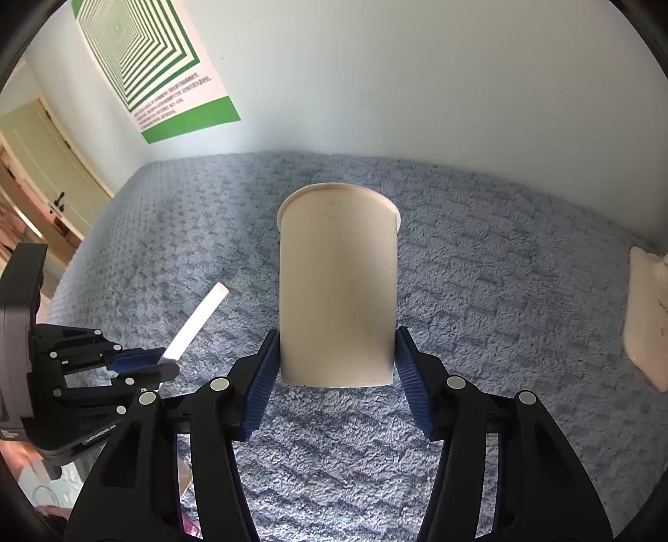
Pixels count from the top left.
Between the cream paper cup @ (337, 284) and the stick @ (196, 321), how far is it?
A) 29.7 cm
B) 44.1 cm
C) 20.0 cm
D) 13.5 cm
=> D)
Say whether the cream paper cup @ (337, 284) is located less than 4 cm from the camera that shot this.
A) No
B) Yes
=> A)
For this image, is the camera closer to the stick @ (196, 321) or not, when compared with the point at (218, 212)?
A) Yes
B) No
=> A)
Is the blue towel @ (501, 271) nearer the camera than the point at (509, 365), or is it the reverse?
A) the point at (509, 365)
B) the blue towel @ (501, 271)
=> A)
